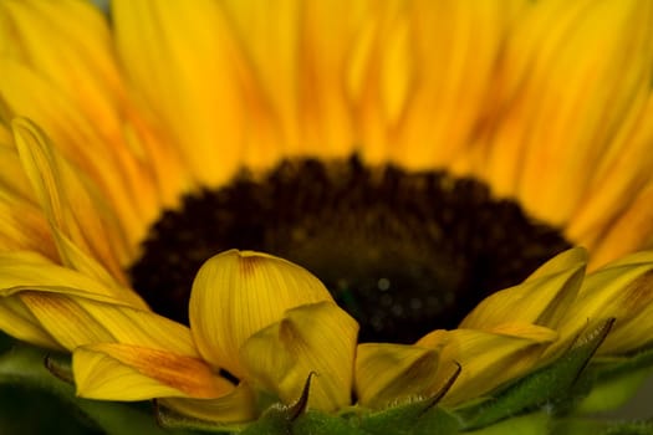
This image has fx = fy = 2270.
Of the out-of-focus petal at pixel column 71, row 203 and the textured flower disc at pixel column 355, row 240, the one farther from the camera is the textured flower disc.
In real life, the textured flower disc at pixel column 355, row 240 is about 0.079 meters long.
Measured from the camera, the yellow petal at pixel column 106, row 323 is 0.327 meters away.
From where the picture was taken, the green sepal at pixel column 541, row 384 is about 0.333 meters away.
